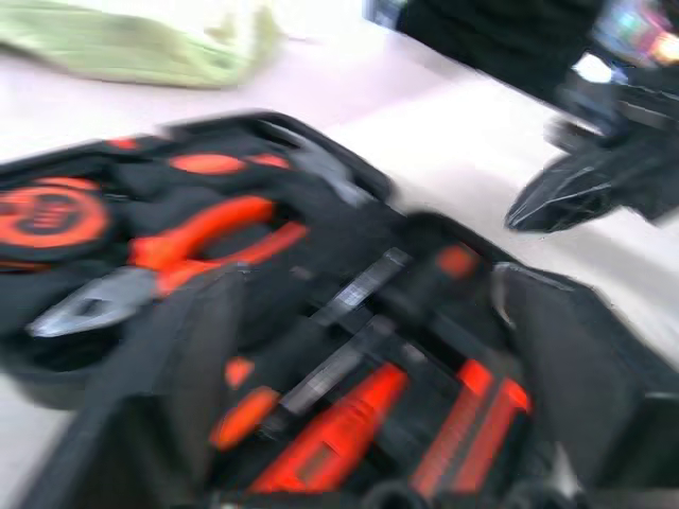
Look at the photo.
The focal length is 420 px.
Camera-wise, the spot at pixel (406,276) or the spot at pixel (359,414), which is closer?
Checking the spot at pixel (406,276) against the spot at pixel (359,414), the one with less depth is the spot at pixel (359,414).
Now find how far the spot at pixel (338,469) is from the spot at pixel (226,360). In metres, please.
The direct distance between the spot at pixel (226,360) and the spot at pixel (338,469) works out to 0.070 m.
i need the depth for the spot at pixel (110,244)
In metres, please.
The distance between the lens and the spot at pixel (110,244) is 0.172 m.
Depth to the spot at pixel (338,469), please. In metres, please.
The range from the camera to the spot at pixel (338,469) is 0.133 m.
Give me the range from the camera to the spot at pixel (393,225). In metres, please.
Measured from the camera, the spot at pixel (393,225) is 0.229 m away.
